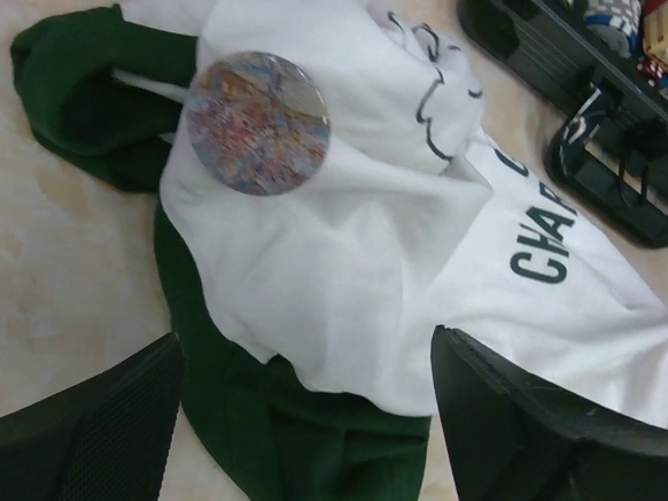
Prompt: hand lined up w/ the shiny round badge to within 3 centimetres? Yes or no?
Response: no

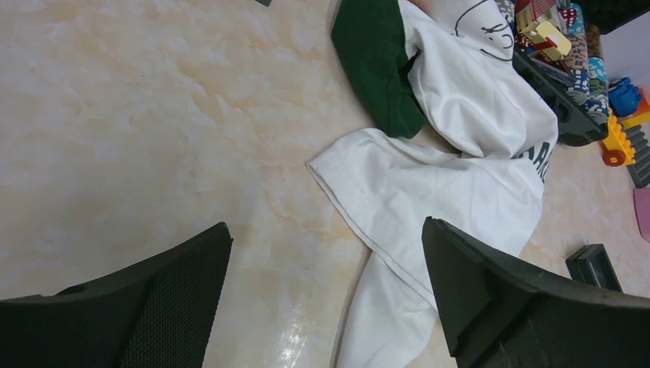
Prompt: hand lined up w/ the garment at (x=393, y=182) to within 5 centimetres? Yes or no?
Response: no

